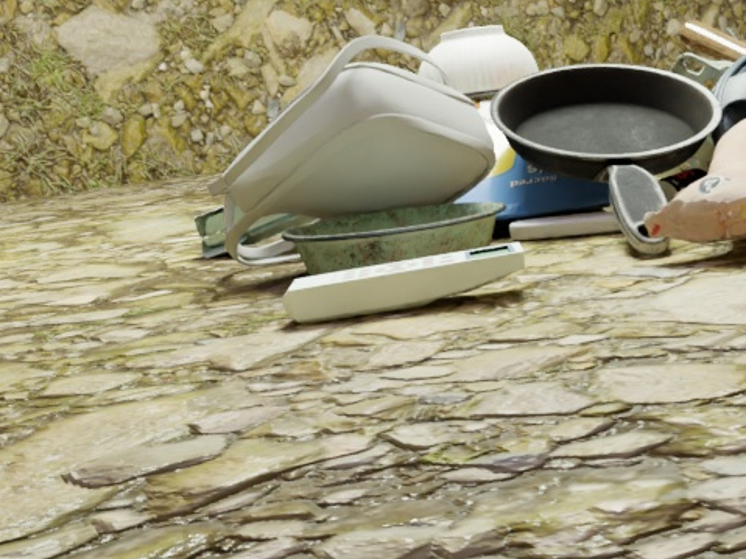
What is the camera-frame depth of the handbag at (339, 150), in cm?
108.9
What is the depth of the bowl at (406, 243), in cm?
99.8
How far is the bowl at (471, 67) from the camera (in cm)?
133.2
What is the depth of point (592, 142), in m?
1.060
